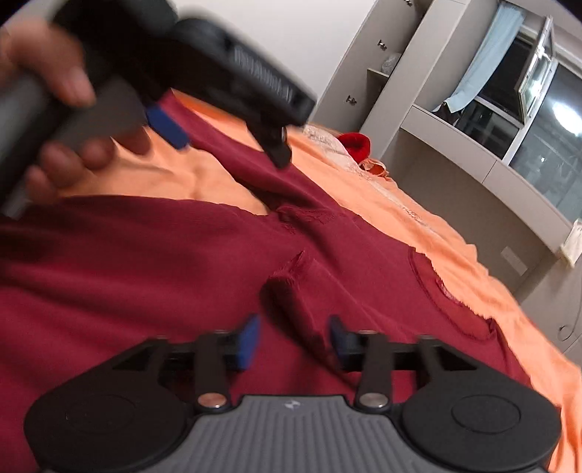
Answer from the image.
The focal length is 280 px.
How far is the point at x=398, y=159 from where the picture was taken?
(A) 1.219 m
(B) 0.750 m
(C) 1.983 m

C

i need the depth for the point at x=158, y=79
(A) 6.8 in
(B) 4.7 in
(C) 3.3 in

B

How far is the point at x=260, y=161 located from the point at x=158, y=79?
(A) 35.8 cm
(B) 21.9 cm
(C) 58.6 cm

B

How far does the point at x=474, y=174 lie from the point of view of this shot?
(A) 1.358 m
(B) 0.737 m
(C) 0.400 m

A

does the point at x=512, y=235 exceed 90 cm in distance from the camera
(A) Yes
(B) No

A

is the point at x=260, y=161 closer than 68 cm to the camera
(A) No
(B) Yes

B

